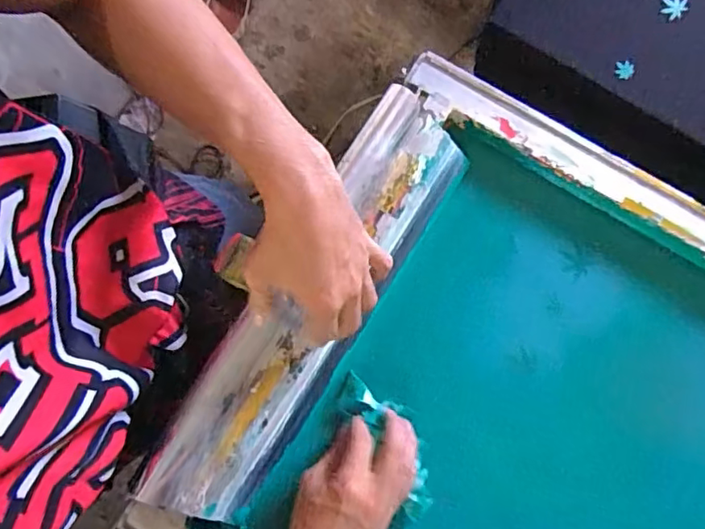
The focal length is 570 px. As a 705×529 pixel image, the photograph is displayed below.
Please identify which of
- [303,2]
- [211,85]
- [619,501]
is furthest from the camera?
[303,2]

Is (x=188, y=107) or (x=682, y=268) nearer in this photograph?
(x=188, y=107)

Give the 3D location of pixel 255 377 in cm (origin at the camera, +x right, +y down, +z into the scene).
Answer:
(-8.4, 9.6, 48.4)

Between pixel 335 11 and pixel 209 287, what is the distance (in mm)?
1104

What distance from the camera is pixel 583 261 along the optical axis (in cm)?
55.6

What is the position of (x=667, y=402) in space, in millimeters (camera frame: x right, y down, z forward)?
(292, 128, 550)

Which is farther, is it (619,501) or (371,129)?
(619,501)

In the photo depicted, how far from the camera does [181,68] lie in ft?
1.188

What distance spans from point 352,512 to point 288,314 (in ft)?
0.555

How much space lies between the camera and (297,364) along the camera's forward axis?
504 mm

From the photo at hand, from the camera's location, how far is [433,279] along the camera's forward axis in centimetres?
56.1

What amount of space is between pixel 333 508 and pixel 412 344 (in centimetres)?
16.8

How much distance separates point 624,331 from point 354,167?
30.2cm

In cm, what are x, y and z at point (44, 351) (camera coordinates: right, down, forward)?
(-19.3, 5.4, 34.6)

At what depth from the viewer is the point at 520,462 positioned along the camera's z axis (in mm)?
554

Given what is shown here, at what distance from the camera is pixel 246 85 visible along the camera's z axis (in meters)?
0.376

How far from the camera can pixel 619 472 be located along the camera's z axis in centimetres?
54.9

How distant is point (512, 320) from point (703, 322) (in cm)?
17.2

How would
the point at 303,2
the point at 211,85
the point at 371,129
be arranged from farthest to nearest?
the point at 303,2 → the point at 371,129 → the point at 211,85

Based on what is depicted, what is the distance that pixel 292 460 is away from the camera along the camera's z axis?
52.9cm

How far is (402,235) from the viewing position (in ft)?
1.761

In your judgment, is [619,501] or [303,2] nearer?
[619,501]

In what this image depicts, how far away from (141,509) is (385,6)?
1408mm
